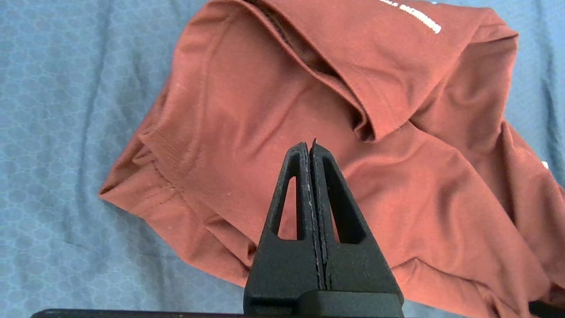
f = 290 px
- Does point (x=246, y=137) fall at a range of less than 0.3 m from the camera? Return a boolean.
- True
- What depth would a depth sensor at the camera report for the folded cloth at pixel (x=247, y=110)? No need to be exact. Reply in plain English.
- Somewhere near 0.19 m.
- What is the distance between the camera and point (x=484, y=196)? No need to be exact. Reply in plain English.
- About 0.23 m.
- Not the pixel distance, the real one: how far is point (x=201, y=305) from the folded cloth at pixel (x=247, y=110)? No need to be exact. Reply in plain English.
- About 0.12 m.
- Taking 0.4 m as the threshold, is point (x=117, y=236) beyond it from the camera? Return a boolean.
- False
